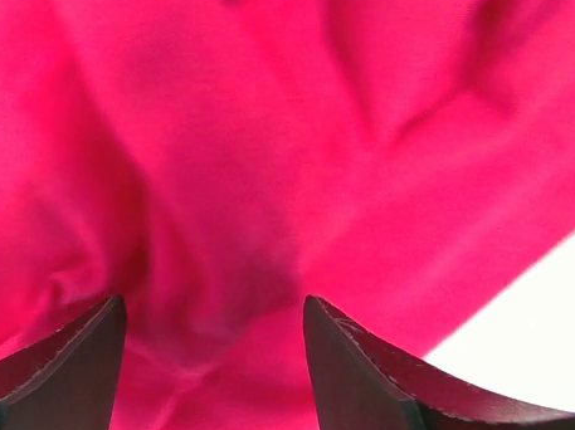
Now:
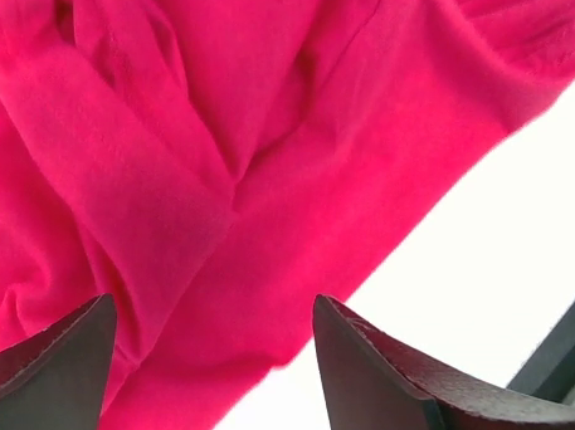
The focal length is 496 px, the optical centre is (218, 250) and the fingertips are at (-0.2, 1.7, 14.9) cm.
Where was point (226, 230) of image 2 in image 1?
[348, 218]
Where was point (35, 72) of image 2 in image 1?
out of view
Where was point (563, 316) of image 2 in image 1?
out of view
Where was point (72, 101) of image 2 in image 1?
[169, 23]
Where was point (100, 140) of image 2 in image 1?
[201, 83]
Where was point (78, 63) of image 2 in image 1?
out of view
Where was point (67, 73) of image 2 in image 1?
out of view
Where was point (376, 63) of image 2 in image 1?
out of view
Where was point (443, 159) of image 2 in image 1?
out of view
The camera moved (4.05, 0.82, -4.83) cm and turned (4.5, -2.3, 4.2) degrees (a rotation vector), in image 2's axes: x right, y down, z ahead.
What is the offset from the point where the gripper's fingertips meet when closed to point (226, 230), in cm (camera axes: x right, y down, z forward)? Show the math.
In image 1: (348, 218)
Lens distortion: small
Without the rotation = (348, 218) rotated by (-4.5, 2.3, -4.2) degrees = (368, 247)
Disparity in x = 368 - 226 = 142 px
Pixels from centre = 368 - 218 = 150 px
Depth = (focal length × move right - pixels from centre × move ahead) / disparity = (496 × 4.05 - 150 × (-4.83)) / 142 = (2008.8 - (-724.5)) / 142 = 2733.3 / 142 = 19.2 cm
Right of the camera = (x - centre x) × depth / focal length = (226 - 218) × 19.2 / 496 = 0.3 cm
Down from the camera = (y - centre y) × depth / focal length = (230 - 250) × 19.2 / 496 = -0.8 cm
Offset = (right, down, depth) - fingertips = (0.3, -0.8, 19.2) - (-0.2, 1.7, 14.9) = (0.5, -2.5, 4.3) cm
Between the fingers? no
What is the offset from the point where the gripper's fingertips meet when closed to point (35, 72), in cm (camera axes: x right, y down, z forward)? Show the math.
In image 1: out of view, so can't triangulate
Estimated depth ≈ 17.2 cm
Right of the camera = (x - centre x) × depth / focal length = (35 - 218) × 17.2 / 496 = -6.3 cm
Down from the camera = (y - centre y) × depth / focal length = (72 - 250) × 17.2 / 496 = -6.2 cm
Offset = (right, down, depth) - fingertips = (-6.3, -6.2, 17.2) - (-0.2, 1.7, 14.9) = (-6.1, -7.9, 2.3) cm
Between the fingers? no
